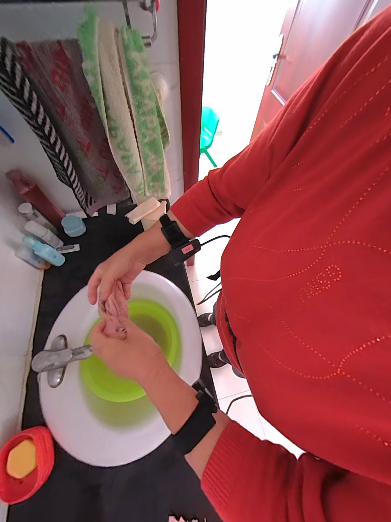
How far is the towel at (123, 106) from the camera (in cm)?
46.8
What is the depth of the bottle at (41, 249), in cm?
58.2
